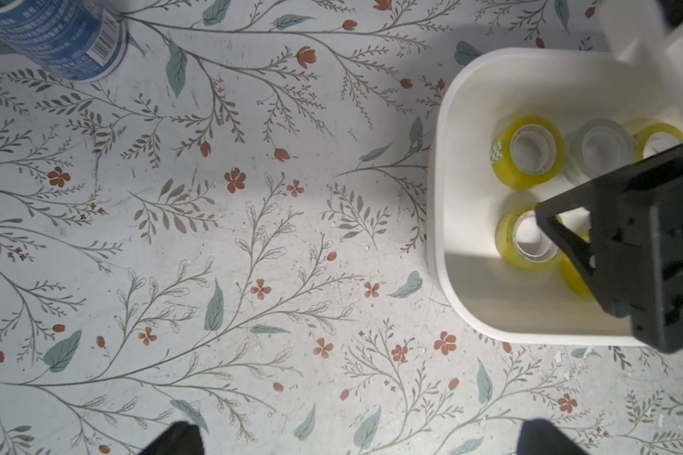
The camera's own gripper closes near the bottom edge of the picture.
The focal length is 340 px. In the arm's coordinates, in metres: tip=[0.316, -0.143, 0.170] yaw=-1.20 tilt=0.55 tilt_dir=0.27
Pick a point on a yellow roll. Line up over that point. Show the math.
Yellow roll: at (528, 146)
Where the gripper would land: (343, 337)
Offset right in the image ≈ 0.140 m
Offset up in the image ≈ 0.133 m
Image right, in the arm's axes = (cos(yaw), sin(yaw)) = (cos(-1.20), sin(-1.20)) = (0.362, -0.932)
Image up, in the arm's axes = (-sin(yaw), cos(yaw)) = (0.932, 0.362)
Move = offset right × image right + offset up × image up = 0.140 × (0.362, -0.932) + 0.133 × (0.932, 0.362) = (0.175, -0.082) m
Goal = tip + move = (0.316, -0.143) + (0.175, -0.082) = (0.491, -0.225) m
Length of the move = √(0.175² + (-0.082)²) = 0.193 m
Lined up to begin with (within 0.02 m)? 0.193 ≥ 0.02, so no
